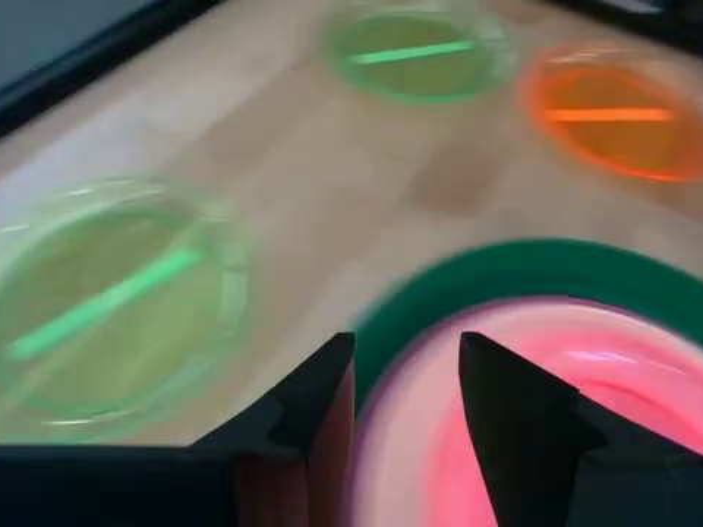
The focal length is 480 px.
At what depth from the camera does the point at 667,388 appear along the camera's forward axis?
0.214 meters

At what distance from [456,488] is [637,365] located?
106mm

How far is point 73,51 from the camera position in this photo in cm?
36.3

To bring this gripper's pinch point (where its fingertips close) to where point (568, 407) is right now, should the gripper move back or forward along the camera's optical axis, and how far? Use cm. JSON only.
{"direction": "back", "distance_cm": 4.1}

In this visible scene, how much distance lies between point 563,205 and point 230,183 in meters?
0.224

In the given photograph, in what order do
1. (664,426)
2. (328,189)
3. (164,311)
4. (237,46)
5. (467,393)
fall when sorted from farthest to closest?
(237,46) → (328,189) → (164,311) → (664,426) → (467,393)

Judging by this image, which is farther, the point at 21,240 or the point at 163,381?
the point at 21,240

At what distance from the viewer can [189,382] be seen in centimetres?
23.9

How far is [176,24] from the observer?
411 millimetres

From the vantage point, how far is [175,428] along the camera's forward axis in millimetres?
227

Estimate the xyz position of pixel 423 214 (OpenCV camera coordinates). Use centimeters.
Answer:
(4.7, -3.2, 30.8)

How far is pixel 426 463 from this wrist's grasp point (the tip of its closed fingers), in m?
0.101

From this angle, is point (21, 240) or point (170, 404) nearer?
point (170, 404)

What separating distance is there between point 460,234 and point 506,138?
0.104m

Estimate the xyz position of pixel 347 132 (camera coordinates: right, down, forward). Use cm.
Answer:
(-0.3, -9.6, 34.8)

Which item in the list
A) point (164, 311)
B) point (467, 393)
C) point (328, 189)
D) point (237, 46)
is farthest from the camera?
point (237, 46)

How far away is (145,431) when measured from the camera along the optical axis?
0.225 m

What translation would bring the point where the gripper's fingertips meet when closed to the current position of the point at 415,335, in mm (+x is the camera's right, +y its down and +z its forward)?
(17, 13, 110)

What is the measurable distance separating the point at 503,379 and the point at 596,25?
0.488 metres

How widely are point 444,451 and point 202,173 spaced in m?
0.232

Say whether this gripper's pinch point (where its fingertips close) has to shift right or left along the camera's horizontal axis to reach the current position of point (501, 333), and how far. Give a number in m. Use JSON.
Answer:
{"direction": "right", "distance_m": 0.057}

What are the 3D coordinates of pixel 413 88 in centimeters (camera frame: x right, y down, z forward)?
(5.0, -14.0, 38.0)

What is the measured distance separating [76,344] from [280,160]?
0.553 ft

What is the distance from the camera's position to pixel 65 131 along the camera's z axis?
1.100 ft

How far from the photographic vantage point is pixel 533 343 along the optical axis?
0.716 ft

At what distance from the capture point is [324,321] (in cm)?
26.2

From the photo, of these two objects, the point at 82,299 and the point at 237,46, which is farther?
the point at 237,46
